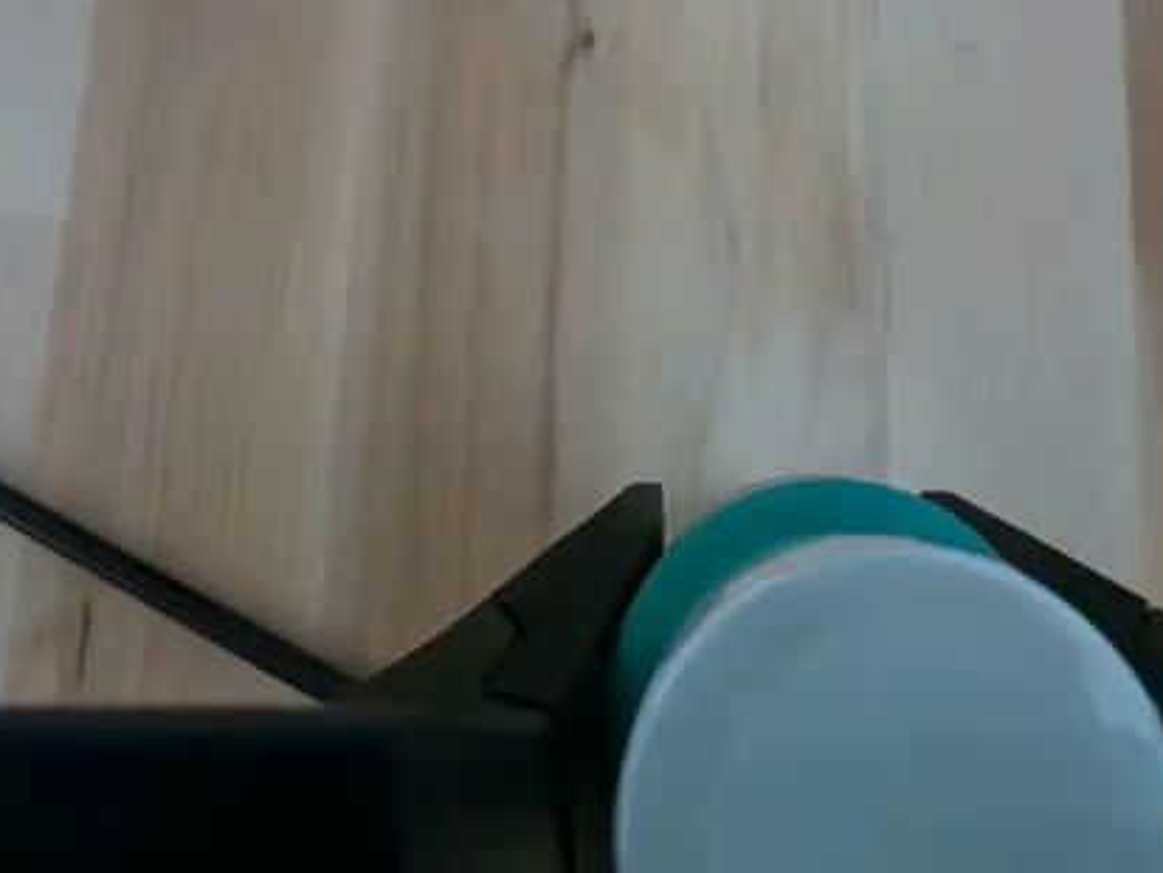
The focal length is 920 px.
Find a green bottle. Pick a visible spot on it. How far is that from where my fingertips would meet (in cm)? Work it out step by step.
Where the fingertips would meet: at (796, 529), depth ~ 10.9 cm
Green bottle: at (891, 680), depth ~ 5.5 cm
Forward = object depth - fingertip depth = 5.5 - 10.9 = -5.4 cm
Right of the fingertips ~ 0.0 cm
Down from the fingertips ~ 0.0 cm
Straight-line distance = sqrt(forward**2 + right**2 + down**2) = sqrt((-5.4)**2 + 0.0**2 + 0.0**2) = 5.4 cm
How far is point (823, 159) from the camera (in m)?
0.154
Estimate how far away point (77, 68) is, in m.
0.144
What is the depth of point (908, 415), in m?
0.149
